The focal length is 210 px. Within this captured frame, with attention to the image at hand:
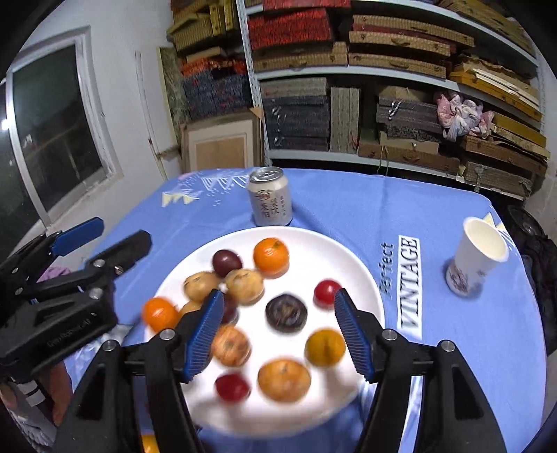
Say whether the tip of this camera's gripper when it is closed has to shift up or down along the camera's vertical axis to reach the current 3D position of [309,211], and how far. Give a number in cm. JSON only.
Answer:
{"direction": "up", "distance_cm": 8.1}

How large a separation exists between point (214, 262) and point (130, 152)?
51.76 inches

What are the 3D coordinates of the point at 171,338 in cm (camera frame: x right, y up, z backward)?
(-4.0, -3.7, -6.5)

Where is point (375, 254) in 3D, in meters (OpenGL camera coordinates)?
(0.134, -0.023, -0.282)

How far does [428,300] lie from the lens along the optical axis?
0.212 m

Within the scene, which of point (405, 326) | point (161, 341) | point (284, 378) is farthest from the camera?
point (405, 326)

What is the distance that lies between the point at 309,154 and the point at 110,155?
126.4cm

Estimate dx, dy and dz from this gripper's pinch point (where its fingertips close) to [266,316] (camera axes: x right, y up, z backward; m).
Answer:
(-0.015, -0.044, -0.081)

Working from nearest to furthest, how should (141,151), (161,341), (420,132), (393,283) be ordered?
1. (161,341)
2. (393,283)
3. (420,132)
4. (141,151)

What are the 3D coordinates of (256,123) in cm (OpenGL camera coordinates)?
(-13.6, 66.2, -111.8)

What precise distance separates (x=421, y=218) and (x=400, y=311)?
200 mm

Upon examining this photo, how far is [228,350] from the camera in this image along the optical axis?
6.79 inches

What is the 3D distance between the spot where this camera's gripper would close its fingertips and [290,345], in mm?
101

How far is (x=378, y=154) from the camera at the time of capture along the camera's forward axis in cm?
104.7

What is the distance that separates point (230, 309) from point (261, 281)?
5.0cm

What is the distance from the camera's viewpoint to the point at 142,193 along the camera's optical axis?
121.6 centimetres

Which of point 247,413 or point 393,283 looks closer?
point 247,413

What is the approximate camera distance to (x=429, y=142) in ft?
2.852

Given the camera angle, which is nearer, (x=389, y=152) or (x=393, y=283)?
(x=393, y=283)

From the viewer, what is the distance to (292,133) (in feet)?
3.898

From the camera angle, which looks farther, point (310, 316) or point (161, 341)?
point (310, 316)

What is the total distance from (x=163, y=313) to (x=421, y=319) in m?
0.279

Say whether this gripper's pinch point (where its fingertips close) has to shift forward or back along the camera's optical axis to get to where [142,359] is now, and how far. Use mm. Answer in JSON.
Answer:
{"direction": "back", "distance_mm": 75}

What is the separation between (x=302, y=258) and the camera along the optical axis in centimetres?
27.7

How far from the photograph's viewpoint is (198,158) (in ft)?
4.397

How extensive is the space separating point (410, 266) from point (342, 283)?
0.111 meters

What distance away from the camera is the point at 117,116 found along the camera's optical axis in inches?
34.21
